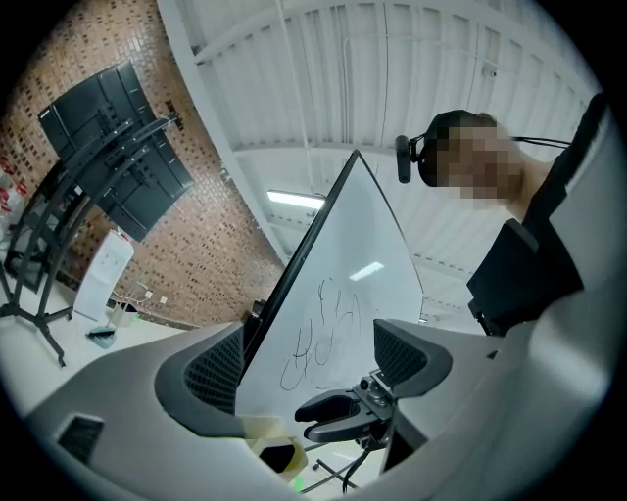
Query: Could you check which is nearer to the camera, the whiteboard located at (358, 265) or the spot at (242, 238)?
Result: whiteboard located at (358, 265)
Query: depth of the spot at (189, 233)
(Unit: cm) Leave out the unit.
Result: 169
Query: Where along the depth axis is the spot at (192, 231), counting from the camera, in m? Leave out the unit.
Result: 1.72
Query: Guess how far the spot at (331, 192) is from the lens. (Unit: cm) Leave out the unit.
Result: 33
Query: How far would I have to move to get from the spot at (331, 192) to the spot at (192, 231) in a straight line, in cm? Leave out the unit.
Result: 220
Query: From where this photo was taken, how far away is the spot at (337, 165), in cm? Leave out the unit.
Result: 171
